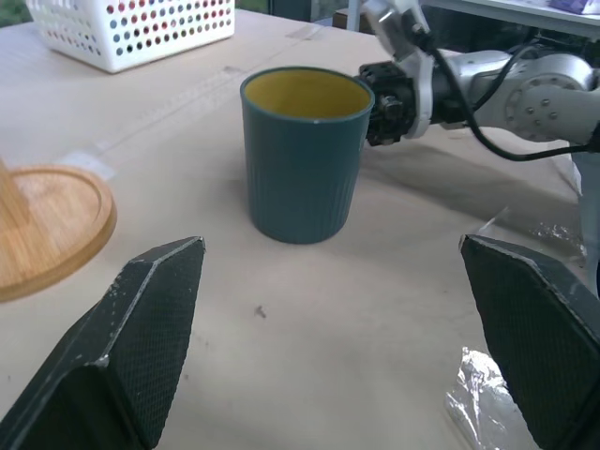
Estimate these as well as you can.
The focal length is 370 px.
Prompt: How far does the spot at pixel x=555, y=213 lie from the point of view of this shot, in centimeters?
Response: approximately 29.2 cm

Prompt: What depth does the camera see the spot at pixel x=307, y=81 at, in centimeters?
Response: approximately 24.5 cm

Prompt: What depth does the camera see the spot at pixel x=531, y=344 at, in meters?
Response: approximately 0.070 m

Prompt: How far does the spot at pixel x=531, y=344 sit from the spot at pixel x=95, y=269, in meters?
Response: approximately 0.232 m

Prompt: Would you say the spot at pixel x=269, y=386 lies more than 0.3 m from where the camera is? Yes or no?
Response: no

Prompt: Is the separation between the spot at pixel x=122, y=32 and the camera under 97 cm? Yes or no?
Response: yes

